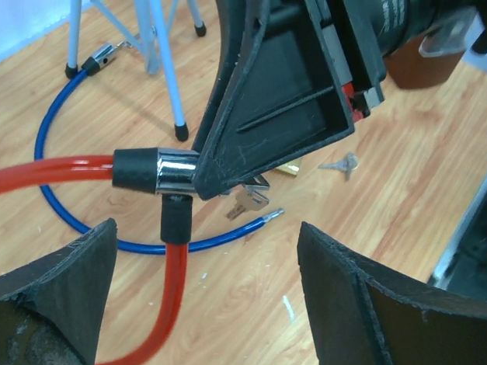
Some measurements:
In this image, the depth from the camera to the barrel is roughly 16.3cm.
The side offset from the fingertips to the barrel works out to 1.6cm left.
